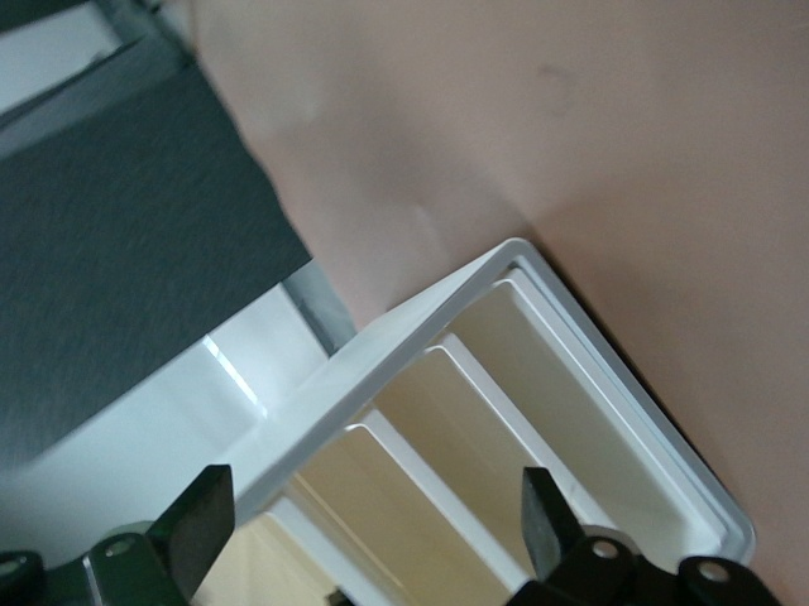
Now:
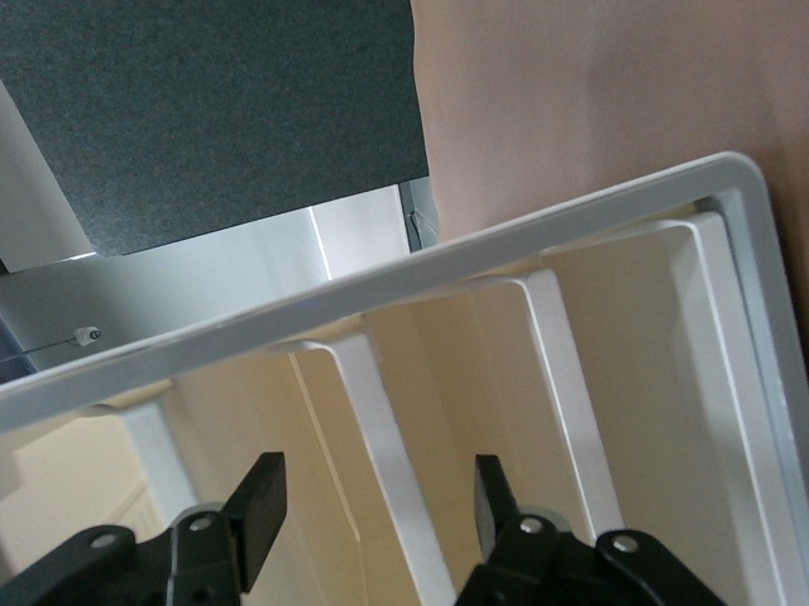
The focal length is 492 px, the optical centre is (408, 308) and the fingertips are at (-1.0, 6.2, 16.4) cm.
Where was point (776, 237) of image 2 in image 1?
[556, 277]
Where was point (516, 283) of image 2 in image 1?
[438, 348]
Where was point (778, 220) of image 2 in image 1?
[548, 260]
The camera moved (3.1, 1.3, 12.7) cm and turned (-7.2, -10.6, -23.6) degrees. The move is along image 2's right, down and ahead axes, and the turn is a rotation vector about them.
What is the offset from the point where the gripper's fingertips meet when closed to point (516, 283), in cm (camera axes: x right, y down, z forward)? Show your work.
In image 1: (438, 348)
Lens distortion: small
Without the rotation = (438, 348) rotated by (7.2, 10.6, 23.6) degrees = (522, 316)
Disparity in y = 316 - 283 = 33 px
Pixels from centre = 316 - 308 = 8 px
Depth = (focal length * move down - pixels from centre * move ahead) / disparity = (492 * 1.3 - 8 * 12.7) / 33 = (639.6 - 101.6) / 33 = 538 / 33 = 16.3 cm
Right of the camera = (x - centre x) * depth / focal length = (516 - 408) * 16.3 / 492 = 3.6 cm
Down from the camera = (y - centre y) * depth / focal length = (283 - 308) * 16.3 / 492 = -0.8 cm
From the fingertips = (right, down, depth) - fingertips = (3.6, -0.8, 16.3) - (-1.0, 6.2, 16.4) = (4.6, -7.0, -0.1) cm
Would closing now pinch that exact spot? no
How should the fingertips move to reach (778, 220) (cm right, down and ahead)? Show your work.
In image 1: (548, 260)
Lens distortion: small
Without the rotation = (548, 260) rotated by (7.2, 10.6, 23.6) degrees = (675, 278)
Disparity in x = 675 - 778 = -103 px
Pixels from centre = 675 - 408 = 267 px
Depth = (focal length * move right - pixels from centre * move ahead) / disparity = (492 * 3.1 - 267 * 12.7) / (-103) = (1525.2 - 3390.9) / (-103) = -1865.7 / (-103) = 18.1 cm
Right of the camera: about 13.8 cm
Down from the camera: about -3.3 cm
From the fingertips = (right, down, depth) - fingertips = (13.8, -3.3, 18.1) - (-1.0, 6.2, 16.4) = (14.8, -9.5, 1.7) cm
Would closing now pinch that exact spot? no
